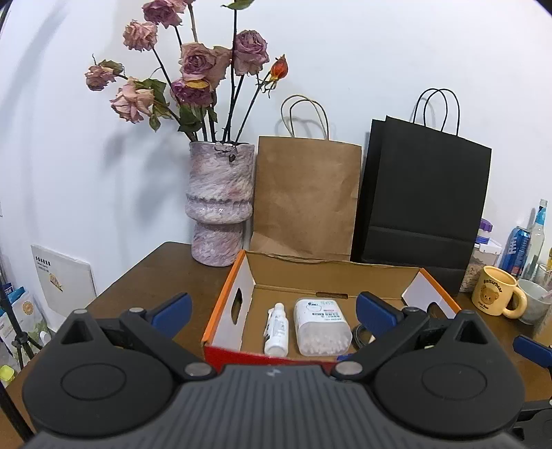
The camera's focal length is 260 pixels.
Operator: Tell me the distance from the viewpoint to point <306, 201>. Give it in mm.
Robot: Approx. 490 mm
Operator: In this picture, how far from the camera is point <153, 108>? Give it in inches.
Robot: Approx. 14.7 in
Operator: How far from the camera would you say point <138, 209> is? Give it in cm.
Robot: Approx. 61.7 cm
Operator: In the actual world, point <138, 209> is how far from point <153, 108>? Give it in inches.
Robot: Approx. 12.9 in
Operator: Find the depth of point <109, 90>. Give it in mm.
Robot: Approx. 521 mm
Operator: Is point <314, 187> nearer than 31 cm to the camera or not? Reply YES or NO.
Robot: NO
